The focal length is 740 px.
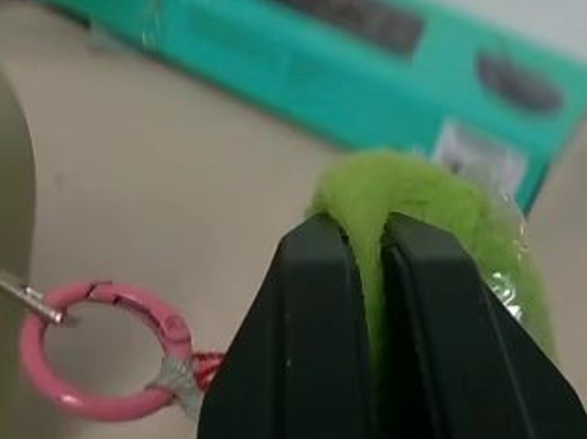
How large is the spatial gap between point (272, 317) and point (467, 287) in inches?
0.79

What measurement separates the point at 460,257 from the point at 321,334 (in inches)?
0.76

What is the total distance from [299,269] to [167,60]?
0.401m

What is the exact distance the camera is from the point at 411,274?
7.8cm

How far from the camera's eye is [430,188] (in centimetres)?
10.1

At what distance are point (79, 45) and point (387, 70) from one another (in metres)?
0.194

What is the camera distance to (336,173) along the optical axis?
9.9 centimetres

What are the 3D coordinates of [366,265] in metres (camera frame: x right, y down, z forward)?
(0.008, 0.005, 0.085)

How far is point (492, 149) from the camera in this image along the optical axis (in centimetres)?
36.2

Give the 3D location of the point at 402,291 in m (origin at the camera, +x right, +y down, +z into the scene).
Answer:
(0.011, 0.007, 0.077)

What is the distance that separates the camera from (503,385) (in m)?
0.068

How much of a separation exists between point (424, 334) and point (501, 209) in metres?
0.045

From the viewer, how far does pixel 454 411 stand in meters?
0.065

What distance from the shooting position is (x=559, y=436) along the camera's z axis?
6.6cm

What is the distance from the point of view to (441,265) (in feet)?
0.259

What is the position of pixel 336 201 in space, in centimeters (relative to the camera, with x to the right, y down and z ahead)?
(0.5, -0.2, 9.2)

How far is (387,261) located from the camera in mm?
84
